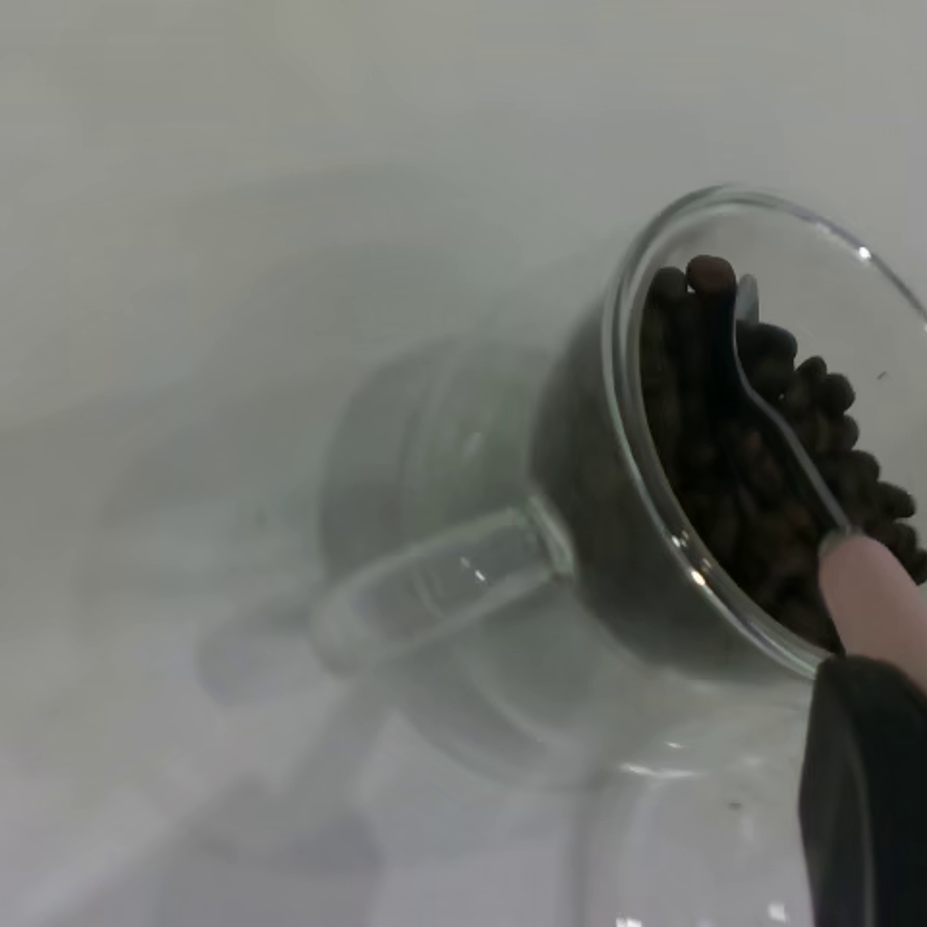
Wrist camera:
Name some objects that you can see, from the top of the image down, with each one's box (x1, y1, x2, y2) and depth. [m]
dark coffee bean: [686, 255, 738, 297]; 0.207 m
dark coffee bean: [649, 267, 688, 305]; 0.200 m
dark coffee bean: [755, 324, 798, 367]; 0.209 m
dark coffee bean: [798, 355, 827, 386]; 0.215 m
dark coffee bean: [747, 357, 794, 402]; 0.206 m
dark coffee bean: [815, 375, 856, 415]; 0.213 m
dark coffee bean: [780, 375, 813, 421]; 0.206 m
dark coffee bean: [809, 411, 834, 456]; 0.206 m
dark coffee bean: [832, 415, 859, 452]; 0.209 m
dark coffee bean: [682, 440, 718, 475]; 0.186 m
dark coffee bean: [844, 450, 881, 483]; 0.207 m
dark coffee bean: [745, 456, 788, 506]; 0.191 m
dark coffee bean: [817, 456, 869, 510]; 0.202 m
dark coffee bean: [877, 483, 917, 518]; 0.205 m
dark coffee bean: [703, 494, 742, 562]; 0.180 m
dark coffee bean: [778, 498, 819, 543]; 0.191 m
dark coffee bean: [774, 599, 838, 653]; 0.179 m

